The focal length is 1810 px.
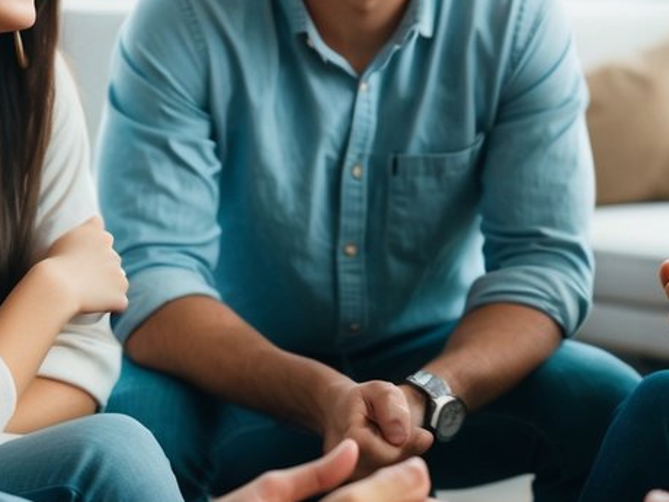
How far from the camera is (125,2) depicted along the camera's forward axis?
11.8 ft

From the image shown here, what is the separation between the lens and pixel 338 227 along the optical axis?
256 centimetres

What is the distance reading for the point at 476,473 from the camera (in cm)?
248

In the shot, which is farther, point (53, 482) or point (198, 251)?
point (198, 251)

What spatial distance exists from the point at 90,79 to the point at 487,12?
115 cm

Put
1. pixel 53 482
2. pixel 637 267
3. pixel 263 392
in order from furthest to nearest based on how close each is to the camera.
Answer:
pixel 637 267, pixel 263 392, pixel 53 482

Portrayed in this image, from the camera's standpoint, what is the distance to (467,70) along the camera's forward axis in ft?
8.37

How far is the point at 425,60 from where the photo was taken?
8.49ft

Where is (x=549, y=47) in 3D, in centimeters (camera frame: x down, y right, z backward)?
(-29, 31, -260)

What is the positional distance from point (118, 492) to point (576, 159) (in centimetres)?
100

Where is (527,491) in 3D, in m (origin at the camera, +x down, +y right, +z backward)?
(0.49, 0.40, -3.77)

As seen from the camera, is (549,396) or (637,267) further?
(637,267)

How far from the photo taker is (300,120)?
2578 millimetres

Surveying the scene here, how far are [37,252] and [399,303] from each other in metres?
0.69

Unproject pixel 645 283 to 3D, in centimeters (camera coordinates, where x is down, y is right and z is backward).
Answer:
(6, 61, -356)

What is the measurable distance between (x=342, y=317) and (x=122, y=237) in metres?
0.33

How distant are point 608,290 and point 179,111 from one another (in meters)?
1.38

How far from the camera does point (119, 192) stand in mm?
2518

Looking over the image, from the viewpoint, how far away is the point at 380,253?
2.57 metres

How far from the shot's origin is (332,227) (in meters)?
2.56

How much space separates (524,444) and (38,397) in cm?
73

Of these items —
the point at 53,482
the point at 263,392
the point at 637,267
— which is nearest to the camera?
the point at 53,482

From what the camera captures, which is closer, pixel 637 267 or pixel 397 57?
pixel 397 57
